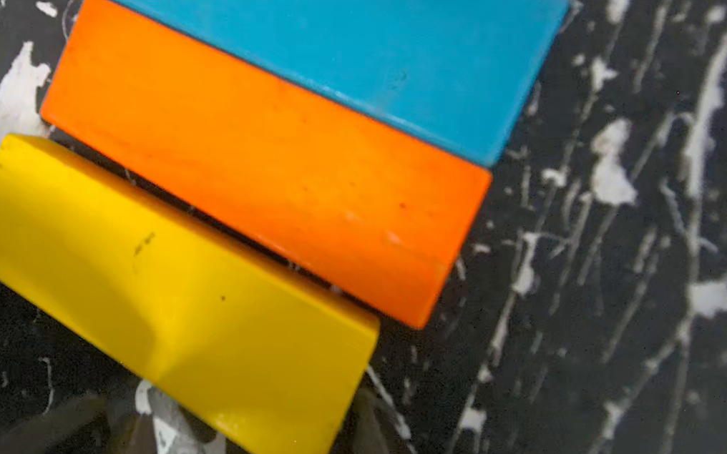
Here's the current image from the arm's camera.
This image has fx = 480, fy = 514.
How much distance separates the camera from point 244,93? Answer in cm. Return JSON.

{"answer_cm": 8.1}

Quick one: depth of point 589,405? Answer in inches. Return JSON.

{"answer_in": 4.1}

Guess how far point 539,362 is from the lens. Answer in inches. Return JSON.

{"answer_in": 4.1}

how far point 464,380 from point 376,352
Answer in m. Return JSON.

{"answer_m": 0.017}

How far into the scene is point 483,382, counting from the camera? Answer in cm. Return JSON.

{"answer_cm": 10.4}

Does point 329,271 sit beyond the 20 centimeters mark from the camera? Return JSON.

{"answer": false}

